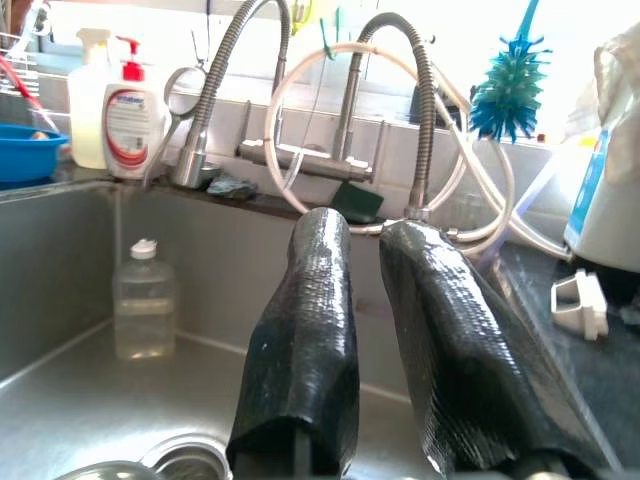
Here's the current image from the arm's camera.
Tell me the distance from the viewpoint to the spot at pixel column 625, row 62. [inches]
13.7 inches

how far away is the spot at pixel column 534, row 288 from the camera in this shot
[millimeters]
372 millimeters

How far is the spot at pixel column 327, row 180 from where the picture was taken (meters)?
0.557 meters

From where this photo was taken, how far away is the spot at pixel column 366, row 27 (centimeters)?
46.4 centimeters

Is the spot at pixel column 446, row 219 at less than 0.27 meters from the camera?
No

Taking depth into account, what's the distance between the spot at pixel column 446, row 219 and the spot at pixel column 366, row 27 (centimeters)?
25.2 centimeters

